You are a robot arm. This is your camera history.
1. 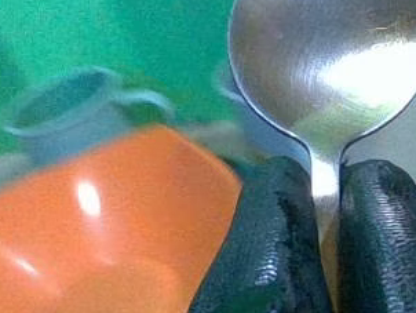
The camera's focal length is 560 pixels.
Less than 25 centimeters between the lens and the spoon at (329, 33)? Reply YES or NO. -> YES.
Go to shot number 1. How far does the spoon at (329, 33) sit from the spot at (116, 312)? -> 23.9 centimeters.
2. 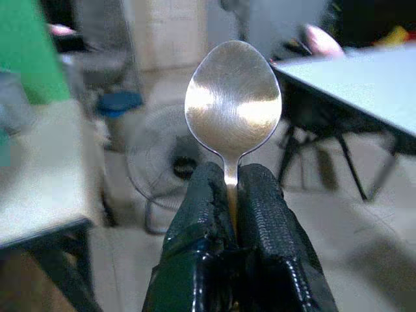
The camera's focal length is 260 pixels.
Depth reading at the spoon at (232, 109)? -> 11.5 centimeters.
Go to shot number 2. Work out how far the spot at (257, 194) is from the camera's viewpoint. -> 7.3 centimeters.
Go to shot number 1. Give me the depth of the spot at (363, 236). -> 7.4 centimeters.
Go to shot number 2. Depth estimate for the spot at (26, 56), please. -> 42.4 centimeters.
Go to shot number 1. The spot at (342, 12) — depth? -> 11.5 centimeters.
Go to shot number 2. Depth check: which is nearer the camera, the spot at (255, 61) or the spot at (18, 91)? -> The spot at (255, 61).
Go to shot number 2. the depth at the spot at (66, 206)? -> 27.7 centimeters.
